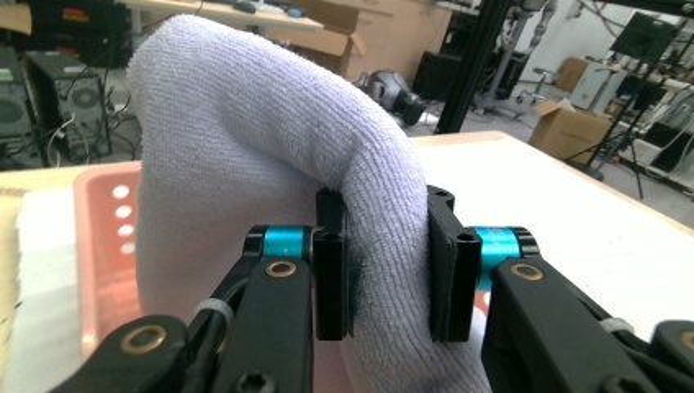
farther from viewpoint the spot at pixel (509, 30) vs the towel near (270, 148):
the spot at pixel (509, 30)
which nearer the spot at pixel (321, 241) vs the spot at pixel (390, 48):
the spot at pixel (321, 241)
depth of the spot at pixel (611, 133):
267cm
